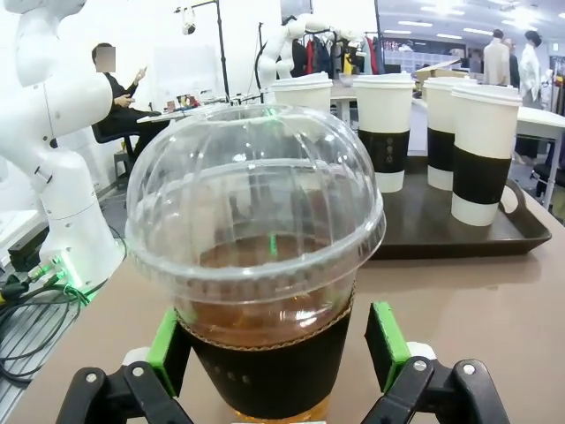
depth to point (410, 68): 169.4 in
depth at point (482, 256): 12.0 in
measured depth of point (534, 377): 6.4 in
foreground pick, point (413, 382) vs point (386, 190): Point (413, 382)
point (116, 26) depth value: 93.9 in
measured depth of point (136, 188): 3.7 in
